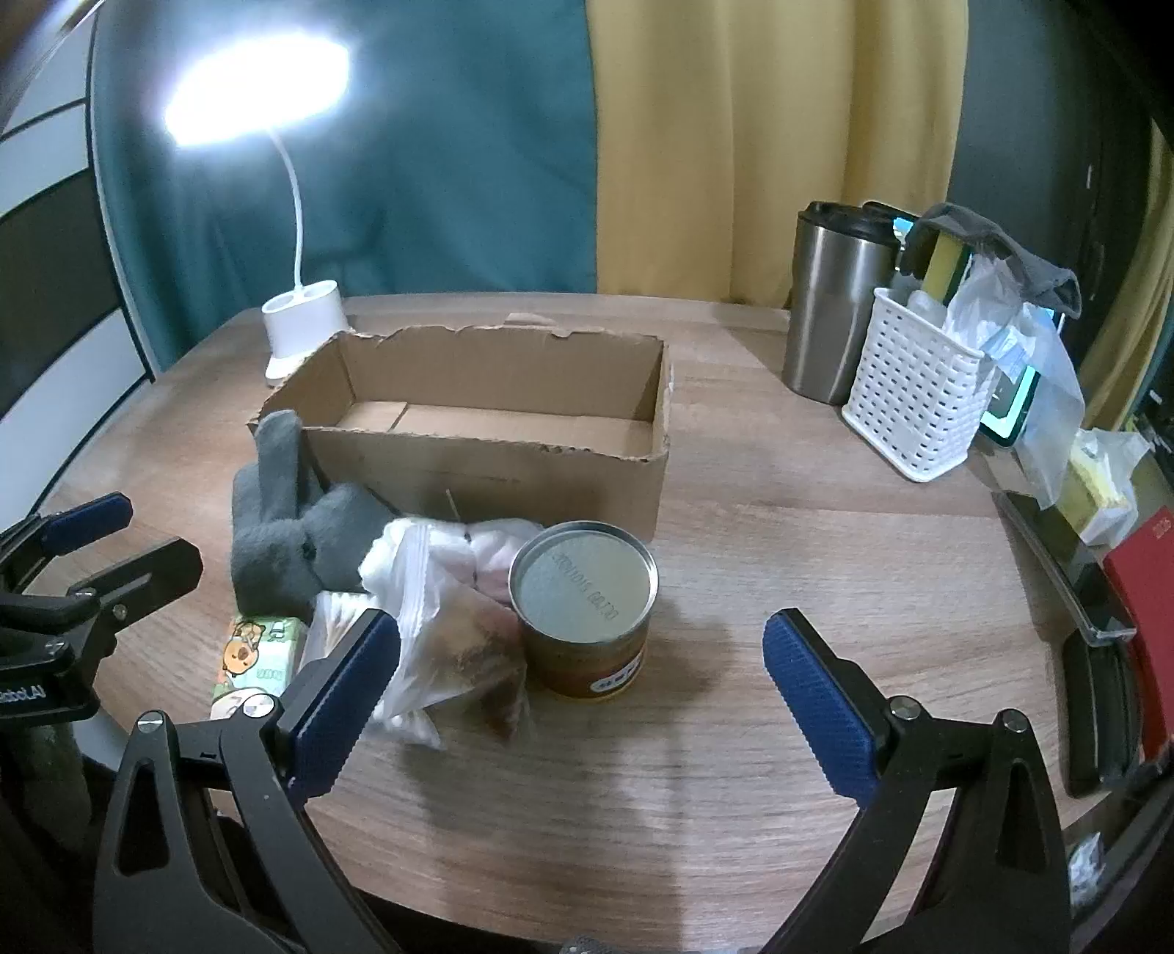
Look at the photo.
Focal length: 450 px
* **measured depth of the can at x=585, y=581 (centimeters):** 16.5
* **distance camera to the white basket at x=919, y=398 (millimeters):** 245
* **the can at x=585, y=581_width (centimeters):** 5.0
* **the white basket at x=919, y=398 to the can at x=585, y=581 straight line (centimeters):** 26.2
